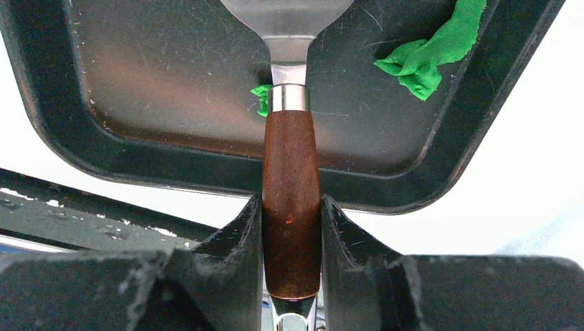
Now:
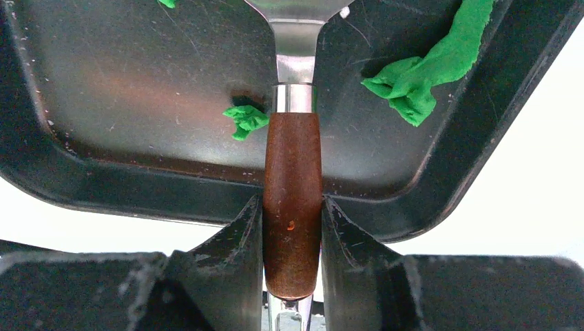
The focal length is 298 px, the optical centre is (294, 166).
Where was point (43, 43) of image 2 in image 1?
out of view
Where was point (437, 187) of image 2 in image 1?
[444, 161]
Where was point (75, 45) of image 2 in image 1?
out of view
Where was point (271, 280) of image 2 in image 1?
moved
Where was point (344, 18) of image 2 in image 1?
out of view
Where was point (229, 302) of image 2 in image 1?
on the gripper
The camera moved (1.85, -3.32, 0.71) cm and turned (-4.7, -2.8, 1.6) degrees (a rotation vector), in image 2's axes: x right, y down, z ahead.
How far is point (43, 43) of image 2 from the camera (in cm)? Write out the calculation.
In image 1: out of view, so can't triangulate
Estimated depth ≈ 13.4 cm
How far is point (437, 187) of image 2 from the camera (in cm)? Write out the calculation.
In image 1: (444, 161)
Lens distortion: small
Without the rotation = (444, 161) rotated by (4.7, 2.8, -1.6) degrees = (463, 131)
Parallax in y = 131 - 187 = -56 px
Pixels from centre = 131 - 166 = -35 px
Depth = (focal length · move down - pixels from centre · move ahead) / parallax = (298 · (-3.32) - (-35) · 0.71) / (-56) = (-989.36 - (-24.85)) / (-56) = -964.51 / (-56) = 17.2 cm
